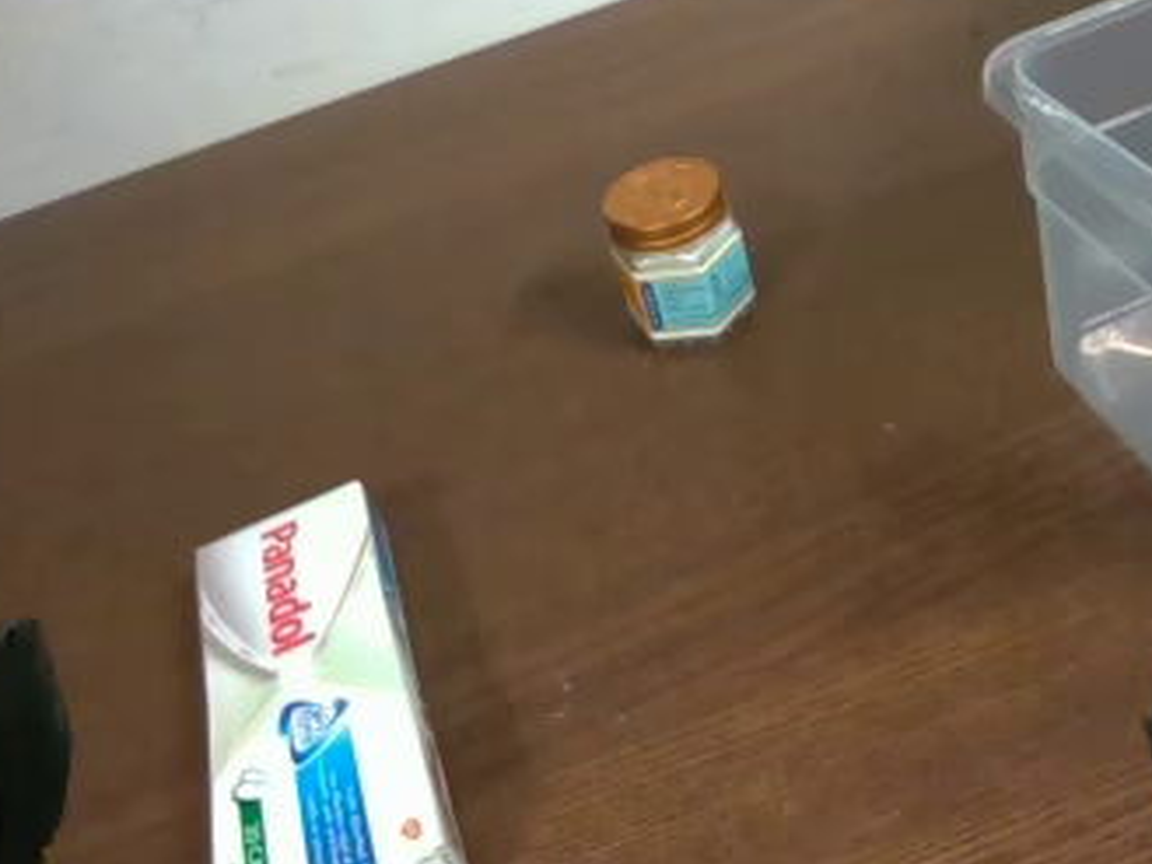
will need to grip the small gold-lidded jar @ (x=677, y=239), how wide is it 4.0 cm
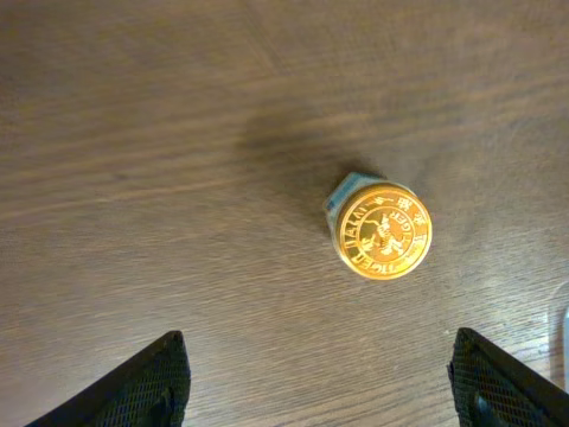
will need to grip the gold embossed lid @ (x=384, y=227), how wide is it 3.9 cm
